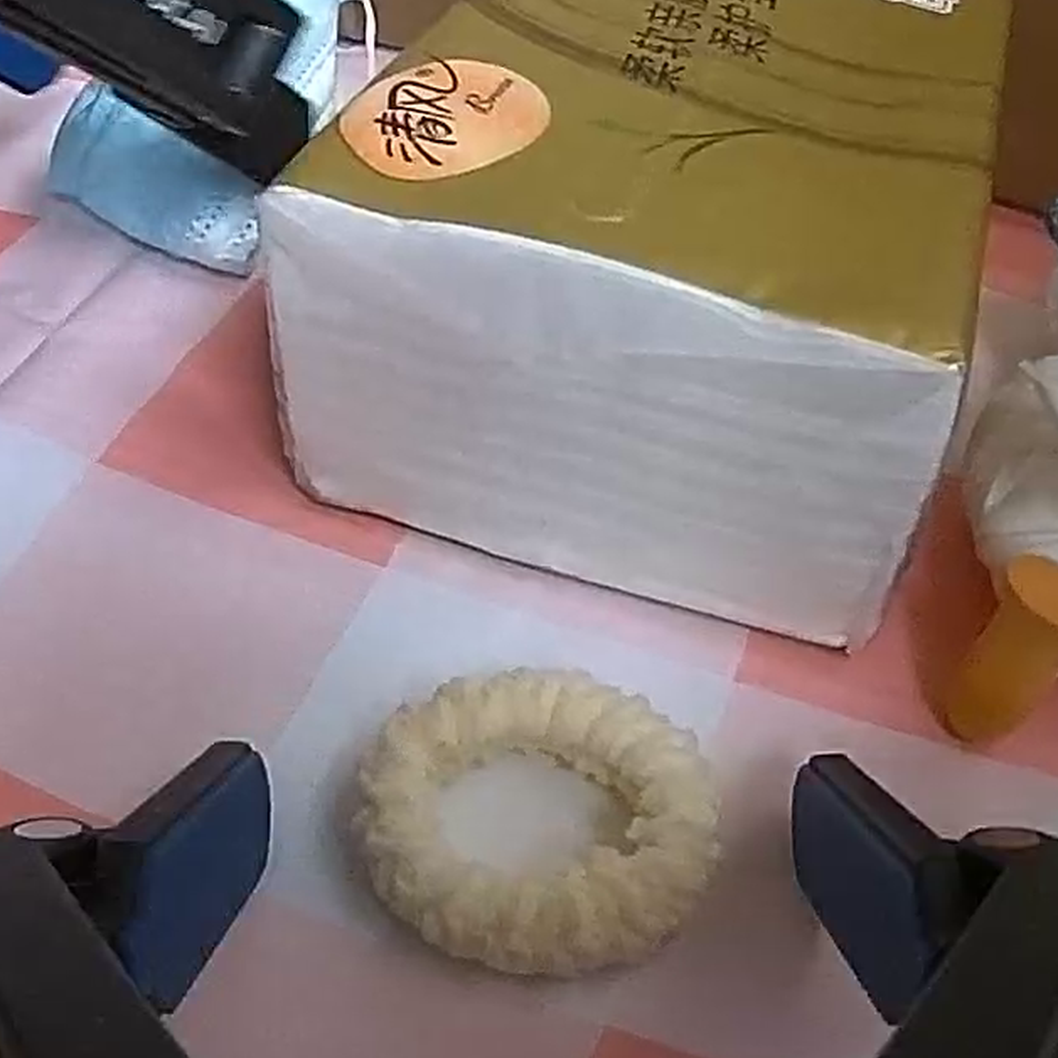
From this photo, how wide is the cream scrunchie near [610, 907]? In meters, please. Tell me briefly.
I'd put it at 0.045 meters.
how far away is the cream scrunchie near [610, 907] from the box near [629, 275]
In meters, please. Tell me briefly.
They're about 0.077 meters apart.
